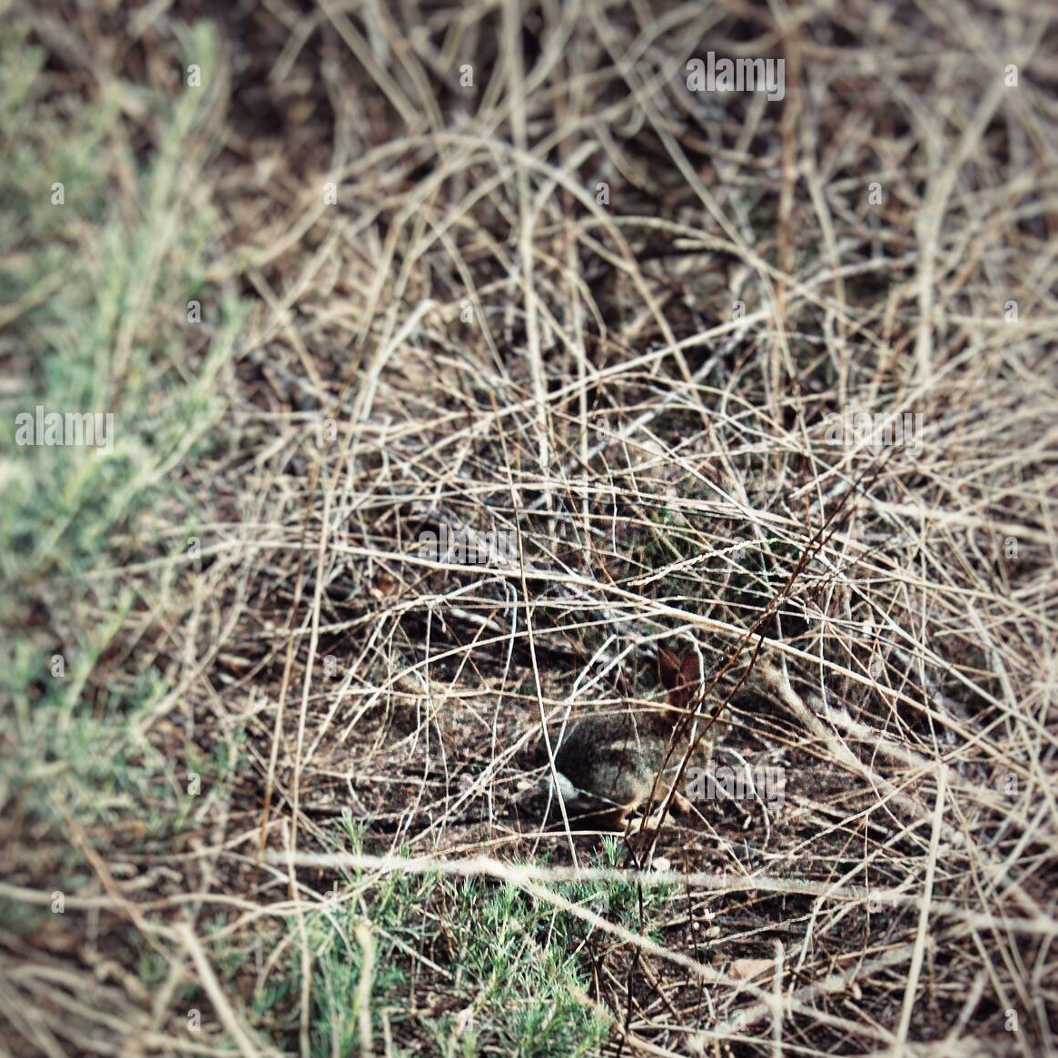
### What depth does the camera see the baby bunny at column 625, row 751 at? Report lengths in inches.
48 inches.

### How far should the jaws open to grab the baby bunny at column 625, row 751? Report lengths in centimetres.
9 centimetres.

